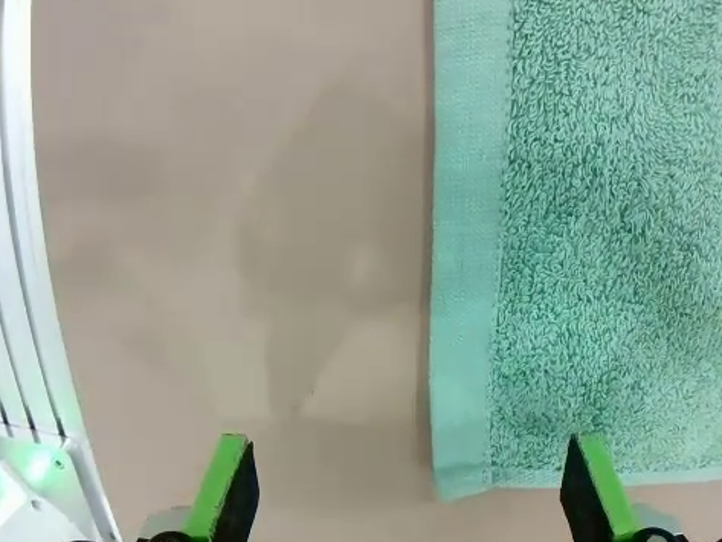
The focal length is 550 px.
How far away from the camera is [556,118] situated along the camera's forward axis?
0.125 meters

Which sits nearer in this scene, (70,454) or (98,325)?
(98,325)

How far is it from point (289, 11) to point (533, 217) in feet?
0.258

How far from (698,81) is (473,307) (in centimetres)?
8.4

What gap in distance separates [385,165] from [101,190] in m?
0.079

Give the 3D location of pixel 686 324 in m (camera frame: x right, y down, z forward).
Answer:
(0.091, 0.014, 0.138)

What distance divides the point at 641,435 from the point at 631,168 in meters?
0.082

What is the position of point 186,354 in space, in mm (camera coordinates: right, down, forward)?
(-52, 24, 158)

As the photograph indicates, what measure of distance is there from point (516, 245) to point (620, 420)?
0.065 meters

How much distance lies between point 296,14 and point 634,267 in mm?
107

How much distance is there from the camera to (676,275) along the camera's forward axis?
13.3 centimetres

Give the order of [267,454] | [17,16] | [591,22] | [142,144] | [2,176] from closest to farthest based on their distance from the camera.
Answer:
[591,22], [142,144], [267,454], [17,16], [2,176]

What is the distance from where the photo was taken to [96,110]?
137 millimetres

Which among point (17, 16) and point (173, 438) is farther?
point (17, 16)

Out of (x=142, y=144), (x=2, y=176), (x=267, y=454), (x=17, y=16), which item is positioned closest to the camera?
(x=142, y=144)

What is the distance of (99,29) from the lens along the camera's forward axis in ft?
0.423

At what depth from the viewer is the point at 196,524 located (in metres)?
0.097

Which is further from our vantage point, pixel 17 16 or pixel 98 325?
pixel 17 16

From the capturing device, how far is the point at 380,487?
16.6cm

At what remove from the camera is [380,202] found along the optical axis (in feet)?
0.450

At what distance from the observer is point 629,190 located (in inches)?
5.04

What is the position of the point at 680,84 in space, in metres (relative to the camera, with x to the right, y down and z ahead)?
(0.079, -0.048, 0.118)

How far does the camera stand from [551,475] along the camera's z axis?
0.520ft
